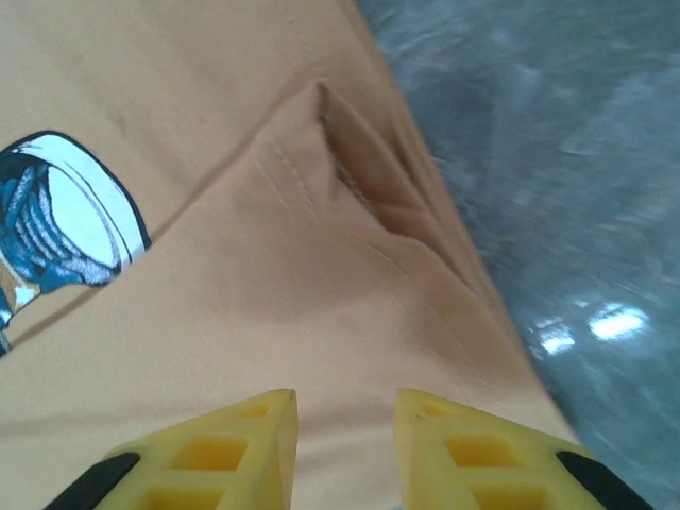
Give the depth of the cloth located at (267,267) relative to the camera.

roughly 11.8 centimetres

Can you tell how far the surface at (580,381) is from the camera?

roughly 11.0 centimetres

What distance is the surface at (167,386) from the camera at?

roughly 13.5 centimetres

